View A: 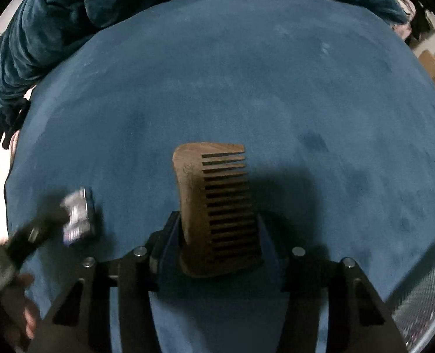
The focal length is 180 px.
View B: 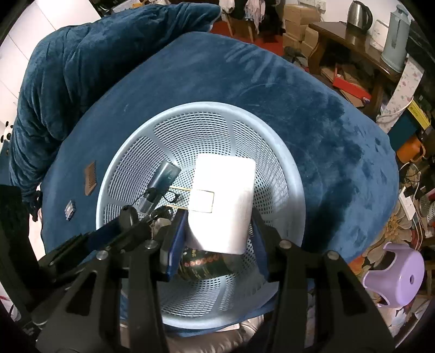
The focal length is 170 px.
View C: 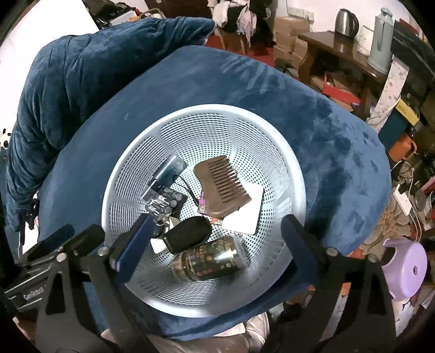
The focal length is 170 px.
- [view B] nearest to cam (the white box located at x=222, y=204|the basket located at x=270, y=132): the white box
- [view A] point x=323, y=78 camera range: 0.143 meters
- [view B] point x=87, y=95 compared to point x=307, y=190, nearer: point x=307, y=190
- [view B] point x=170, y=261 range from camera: 0.068 meters
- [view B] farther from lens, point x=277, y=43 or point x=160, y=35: point x=277, y=43
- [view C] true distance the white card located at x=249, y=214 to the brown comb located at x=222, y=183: 0.052 meters
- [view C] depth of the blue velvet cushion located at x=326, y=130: 0.225 meters
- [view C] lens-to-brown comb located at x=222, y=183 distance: 0.214 meters
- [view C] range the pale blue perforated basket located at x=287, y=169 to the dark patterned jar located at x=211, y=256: 0.119 meters
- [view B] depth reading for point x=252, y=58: 0.329 meters
